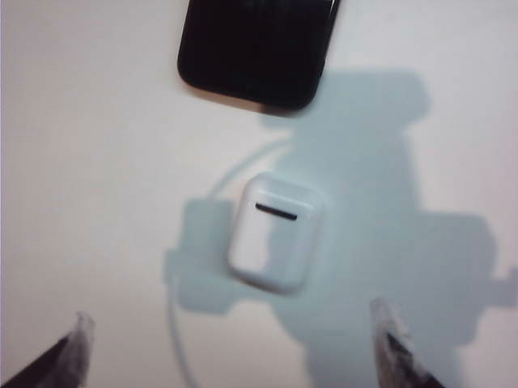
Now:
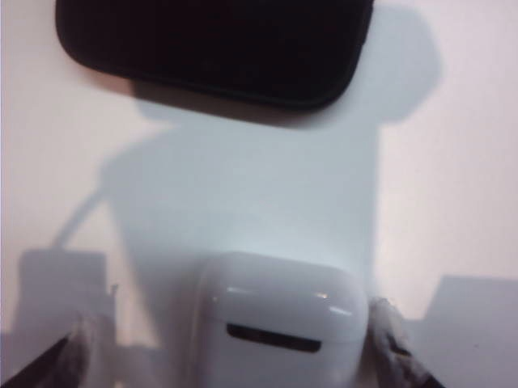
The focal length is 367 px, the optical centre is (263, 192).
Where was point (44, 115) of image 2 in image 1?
[167, 110]
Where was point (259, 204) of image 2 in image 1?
[271, 156]
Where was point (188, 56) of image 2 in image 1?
[241, 82]
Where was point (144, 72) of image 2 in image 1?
[220, 89]
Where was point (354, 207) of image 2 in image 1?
[318, 157]
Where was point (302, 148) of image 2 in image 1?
[294, 128]
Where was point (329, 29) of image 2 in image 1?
[306, 71]
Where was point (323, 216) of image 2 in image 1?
[303, 162]
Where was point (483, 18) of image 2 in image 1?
[381, 67]
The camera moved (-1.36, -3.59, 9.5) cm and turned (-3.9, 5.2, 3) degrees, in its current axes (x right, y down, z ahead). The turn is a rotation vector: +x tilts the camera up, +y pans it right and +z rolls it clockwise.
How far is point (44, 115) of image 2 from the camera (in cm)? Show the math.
In image 1: (167, 110)
Lens distortion: small
With the camera's turn undone = (167, 110) rotated by (3.9, -5.2, -3) degrees = (123, 87)
Disparity in x = 123 − 44 = 79 px
Pixels from centre = 123 − 263 = -140 px
Depth = (focal length × move right − pixels from centre × move ahead) ÷ disparity = (367 × (-1.36) − (-140) × 9.5) ÷ 79 = (-499.12 − (-1330)) ÷ 79 = 830.88 ÷ 79 = 10.5 cm
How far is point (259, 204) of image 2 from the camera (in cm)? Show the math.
In image 1: (271, 156)
Lens distortion: small
With the camera's turn undone = (271, 156) rotated by (3.9, -5.2, -3) degrees = (235, 131)
Disparity in y = 131 − 204 = -73 px
Pixels from centre = 131 − 192 = -61 px
Depth = (focal length × move down − pixels from centre × move ahead) ÷ disparity = (367 × (-3.59) − (-61) × 9.5) ÷ (-73) = (-1317.53 − (-579.5)) ÷ (-73) = -738.03 ÷ (-73) = 10.1 cm
